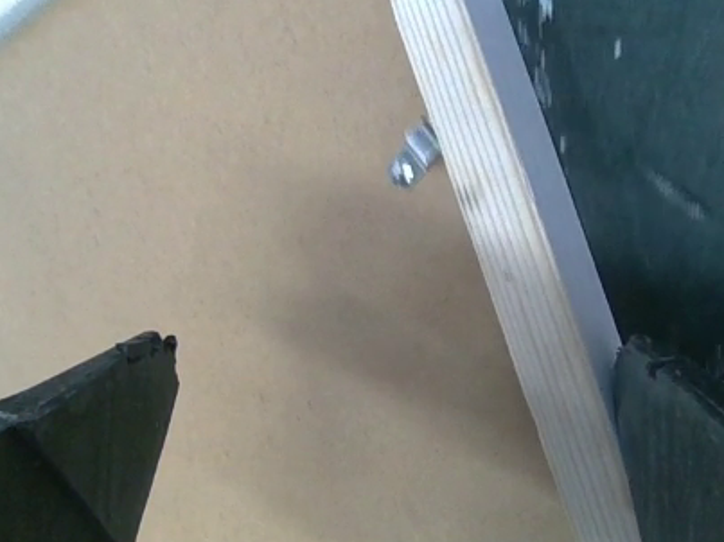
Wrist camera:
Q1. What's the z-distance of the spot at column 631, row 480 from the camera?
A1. 133 mm

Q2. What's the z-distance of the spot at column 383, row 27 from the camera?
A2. 167 mm

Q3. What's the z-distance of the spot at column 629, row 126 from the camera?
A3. 150 mm

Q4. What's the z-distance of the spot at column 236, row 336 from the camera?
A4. 210 mm

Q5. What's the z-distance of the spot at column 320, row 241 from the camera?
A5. 187 mm

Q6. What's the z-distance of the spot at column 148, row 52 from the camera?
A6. 208 mm

